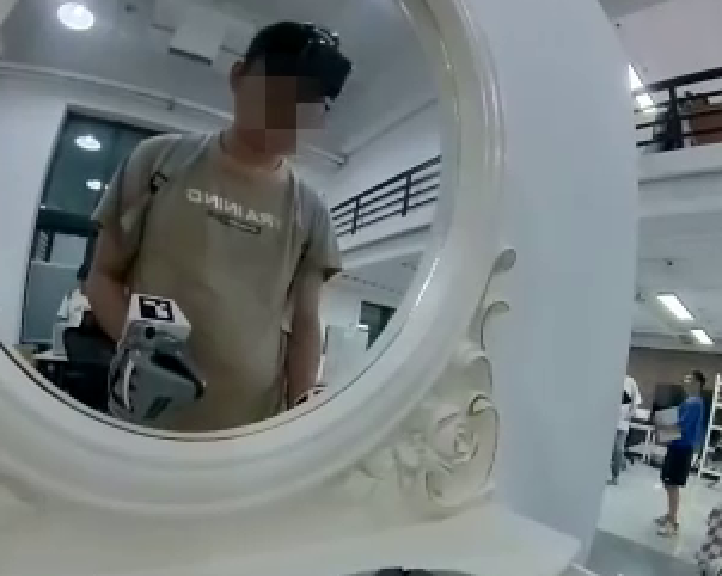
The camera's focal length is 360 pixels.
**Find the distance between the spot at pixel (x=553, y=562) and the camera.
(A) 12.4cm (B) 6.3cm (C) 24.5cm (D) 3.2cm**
(C)

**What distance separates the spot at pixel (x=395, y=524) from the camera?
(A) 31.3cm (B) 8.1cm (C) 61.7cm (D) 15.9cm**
(A)

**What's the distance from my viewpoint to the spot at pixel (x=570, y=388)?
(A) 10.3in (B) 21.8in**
(B)

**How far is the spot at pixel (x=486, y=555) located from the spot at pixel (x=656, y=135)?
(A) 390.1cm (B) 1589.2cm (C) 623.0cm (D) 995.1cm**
(A)

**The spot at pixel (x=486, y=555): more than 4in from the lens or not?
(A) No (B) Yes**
(B)

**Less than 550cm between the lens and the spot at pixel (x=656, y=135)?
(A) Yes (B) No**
(A)

